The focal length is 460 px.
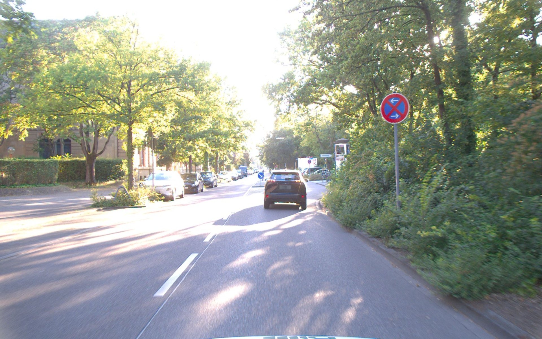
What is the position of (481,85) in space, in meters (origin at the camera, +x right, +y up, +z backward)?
(5.00, 1.89, -11.08)

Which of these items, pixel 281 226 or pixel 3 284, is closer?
pixel 3 284

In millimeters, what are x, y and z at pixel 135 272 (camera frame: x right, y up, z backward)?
(-2120, -1518, -6899)

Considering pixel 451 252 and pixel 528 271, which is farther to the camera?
pixel 451 252

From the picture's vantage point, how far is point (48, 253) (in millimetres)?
8819

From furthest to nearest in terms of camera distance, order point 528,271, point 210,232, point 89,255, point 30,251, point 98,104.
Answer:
1. point 98,104
2. point 210,232
3. point 30,251
4. point 89,255
5. point 528,271

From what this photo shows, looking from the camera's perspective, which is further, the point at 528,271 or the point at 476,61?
the point at 476,61

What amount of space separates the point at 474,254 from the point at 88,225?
11.1 m

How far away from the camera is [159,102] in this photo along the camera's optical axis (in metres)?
19.3

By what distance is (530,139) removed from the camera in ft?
19.4

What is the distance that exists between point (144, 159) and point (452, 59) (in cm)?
5892

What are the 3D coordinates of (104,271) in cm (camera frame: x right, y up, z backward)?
(-260, -152, -693)

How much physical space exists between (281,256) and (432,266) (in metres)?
3.11

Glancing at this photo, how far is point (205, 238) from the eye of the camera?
10.3 meters

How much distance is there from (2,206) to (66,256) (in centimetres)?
1433

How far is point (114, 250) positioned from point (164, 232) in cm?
264

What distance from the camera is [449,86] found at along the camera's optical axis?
11274 millimetres

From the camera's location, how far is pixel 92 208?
1854cm

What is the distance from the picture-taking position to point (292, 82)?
30615mm

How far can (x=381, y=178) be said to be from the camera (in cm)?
1309

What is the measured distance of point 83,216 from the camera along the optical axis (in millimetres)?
16146

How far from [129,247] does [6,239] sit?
11.9ft

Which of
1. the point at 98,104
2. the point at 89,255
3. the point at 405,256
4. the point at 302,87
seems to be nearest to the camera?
the point at 405,256
